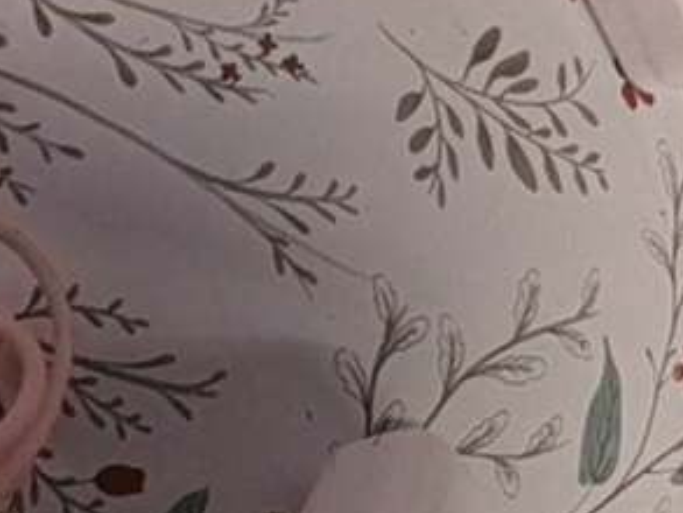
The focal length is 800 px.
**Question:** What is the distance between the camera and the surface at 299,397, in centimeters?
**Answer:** 14.6

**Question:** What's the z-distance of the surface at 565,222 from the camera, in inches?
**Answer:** 7.1

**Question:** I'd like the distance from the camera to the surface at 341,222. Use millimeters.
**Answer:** 154

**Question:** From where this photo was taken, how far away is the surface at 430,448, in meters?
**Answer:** 0.130

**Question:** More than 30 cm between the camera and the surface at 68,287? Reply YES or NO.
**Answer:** NO

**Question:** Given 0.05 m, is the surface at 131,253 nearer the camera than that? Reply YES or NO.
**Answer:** NO

